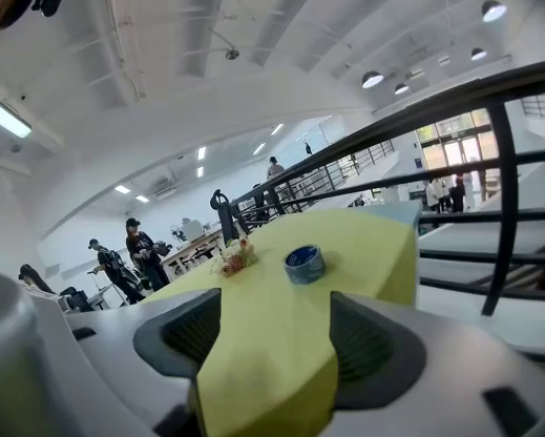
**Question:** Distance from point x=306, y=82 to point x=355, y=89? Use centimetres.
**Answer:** ~240.4 cm

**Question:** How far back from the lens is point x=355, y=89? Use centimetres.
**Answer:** ~430.8 cm

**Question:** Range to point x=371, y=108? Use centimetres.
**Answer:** ~469.9 cm

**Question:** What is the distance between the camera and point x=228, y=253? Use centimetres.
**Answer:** ~51.8 cm

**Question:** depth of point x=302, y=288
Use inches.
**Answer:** ~11.9 in

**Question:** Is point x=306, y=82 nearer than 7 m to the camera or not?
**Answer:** Yes

